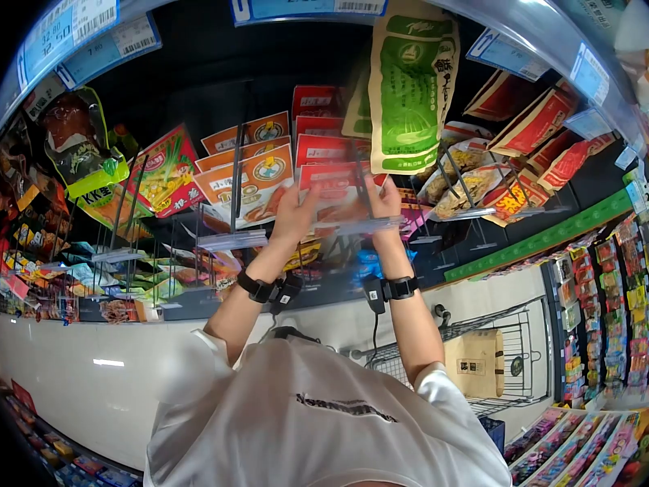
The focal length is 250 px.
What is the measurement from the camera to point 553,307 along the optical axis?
64.20 inches

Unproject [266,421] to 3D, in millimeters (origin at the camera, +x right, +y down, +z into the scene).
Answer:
(-63, 179, 201)

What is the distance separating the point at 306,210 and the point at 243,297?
0.167 m

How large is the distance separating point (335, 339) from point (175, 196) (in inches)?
47.76

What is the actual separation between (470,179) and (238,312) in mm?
527

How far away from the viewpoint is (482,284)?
1671 mm

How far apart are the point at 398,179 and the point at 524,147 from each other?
0.413 meters

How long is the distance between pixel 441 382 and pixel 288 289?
0.981 feet

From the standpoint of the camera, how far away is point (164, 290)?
3.064 ft

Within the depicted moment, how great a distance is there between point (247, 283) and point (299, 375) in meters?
0.160

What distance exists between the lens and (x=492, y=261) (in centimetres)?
72.6

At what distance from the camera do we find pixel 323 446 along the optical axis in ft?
0.577

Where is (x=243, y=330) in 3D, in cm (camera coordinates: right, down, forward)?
(-13.5, 14.2, 37.8)

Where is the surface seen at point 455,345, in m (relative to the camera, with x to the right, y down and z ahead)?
(0.643, 0.516, 1.045)

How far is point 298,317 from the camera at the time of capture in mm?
1450

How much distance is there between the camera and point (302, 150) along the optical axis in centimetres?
39.9

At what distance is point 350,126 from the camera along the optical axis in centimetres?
32.7

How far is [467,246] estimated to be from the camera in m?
0.928
